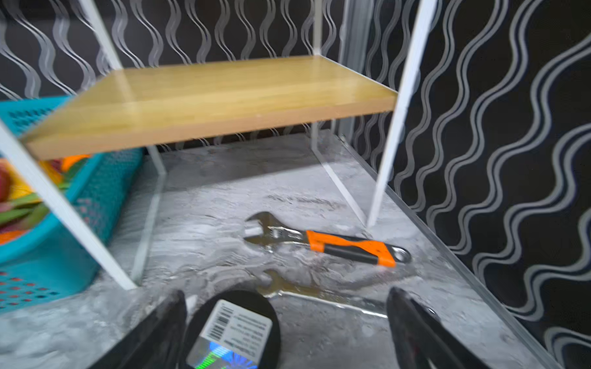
Which sits further from the lens, the orange-handled wrench @ <351, 246> or the barcode label @ <229, 336>?
The orange-handled wrench
How far off is the flat spanner @ <311, 292> from whoever took this picture? A rough figure will do.
Around 9 inches
ok so the point at <218, 98> and the point at <238, 267>, which one is further away from the camera in this shot
The point at <238, 267>
